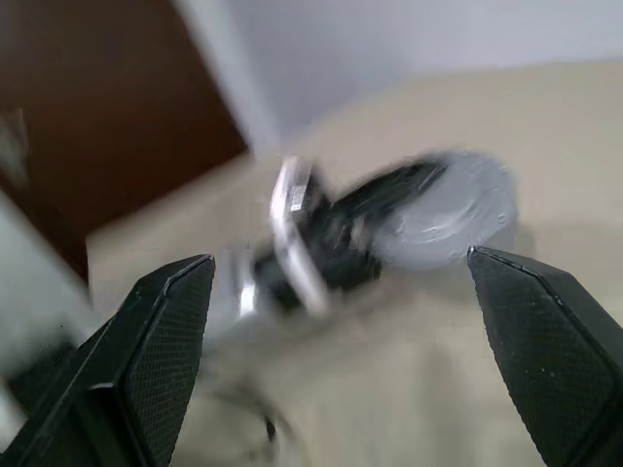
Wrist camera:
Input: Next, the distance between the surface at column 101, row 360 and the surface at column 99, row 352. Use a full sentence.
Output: The real-world distance between the surface at column 101, row 360 and the surface at column 99, row 352 is approximately 0.2 cm.
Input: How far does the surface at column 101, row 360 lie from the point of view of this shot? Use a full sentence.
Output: The distance between the lens and the surface at column 101, row 360 is 6.0 cm.
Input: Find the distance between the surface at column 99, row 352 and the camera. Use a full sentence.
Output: The surface at column 99, row 352 appears at a camera distance of 6.2 cm.
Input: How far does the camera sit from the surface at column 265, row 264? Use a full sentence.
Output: Seen from the camera, the surface at column 265, row 264 lies at a depth of 22.7 cm.
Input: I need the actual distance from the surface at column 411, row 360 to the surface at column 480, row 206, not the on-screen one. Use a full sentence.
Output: Between the surface at column 411, row 360 and the surface at column 480, row 206, the distance is 10.6 cm.
